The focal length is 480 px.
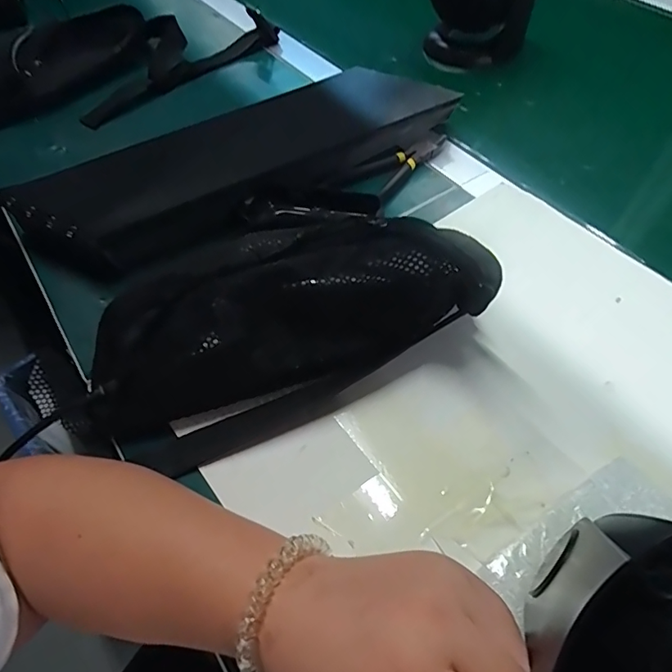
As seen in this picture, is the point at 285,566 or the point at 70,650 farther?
the point at 70,650

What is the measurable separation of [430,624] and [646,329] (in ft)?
0.935

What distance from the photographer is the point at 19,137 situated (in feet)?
1.744

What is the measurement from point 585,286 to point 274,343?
9.28 inches

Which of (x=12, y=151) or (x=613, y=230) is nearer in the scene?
(x=12, y=151)

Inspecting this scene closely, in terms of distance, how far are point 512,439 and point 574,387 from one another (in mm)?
60

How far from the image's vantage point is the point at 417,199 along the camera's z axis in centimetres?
42.4

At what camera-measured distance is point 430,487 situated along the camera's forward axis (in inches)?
11.12

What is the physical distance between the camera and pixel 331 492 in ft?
0.925

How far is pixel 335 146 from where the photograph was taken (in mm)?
413

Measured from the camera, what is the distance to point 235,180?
386mm

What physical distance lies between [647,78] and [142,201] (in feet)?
2.209

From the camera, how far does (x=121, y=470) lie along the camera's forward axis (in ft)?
0.853

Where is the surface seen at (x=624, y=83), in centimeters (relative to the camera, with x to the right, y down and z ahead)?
(38.5, -33.6, 66.4)

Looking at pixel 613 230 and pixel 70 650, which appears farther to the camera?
pixel 613 230

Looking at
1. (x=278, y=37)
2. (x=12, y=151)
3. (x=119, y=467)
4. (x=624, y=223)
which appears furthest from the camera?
(x=624, y=223)

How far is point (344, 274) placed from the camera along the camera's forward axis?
313mm

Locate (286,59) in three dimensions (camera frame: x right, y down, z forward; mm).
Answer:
(-63, -352, 628)

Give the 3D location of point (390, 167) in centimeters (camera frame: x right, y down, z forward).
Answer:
(5.0, -15.4, 44.9)

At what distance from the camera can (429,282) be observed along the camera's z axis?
1.040 ft

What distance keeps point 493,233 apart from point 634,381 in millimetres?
153

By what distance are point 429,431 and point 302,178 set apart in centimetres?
24.5

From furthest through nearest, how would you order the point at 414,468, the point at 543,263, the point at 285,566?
the point at 543,263 > the point at 414,468 > the point at 285,566
